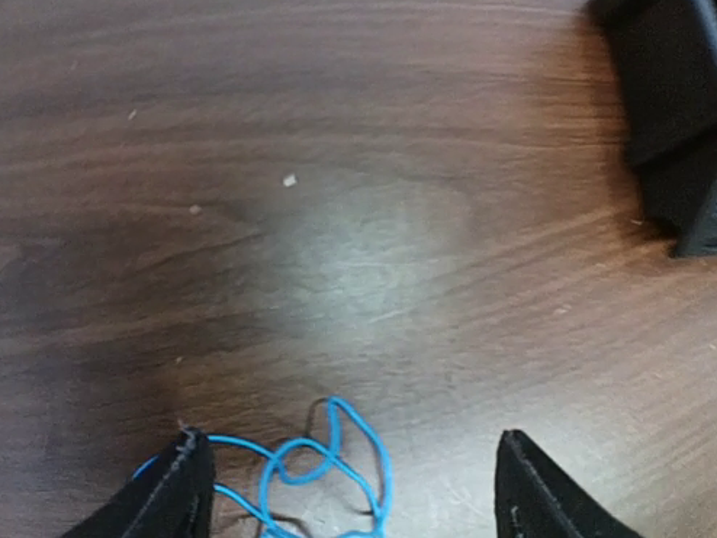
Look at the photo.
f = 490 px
Before approaching the black bin at (666, 16), how far must I move horizontally and vertically to be lined up? Answer in a sentence.
Answer: To aim the arm at the black bin at (666, 16), jog it 15.6 centimeters to the right and 9.1 centimeters up.
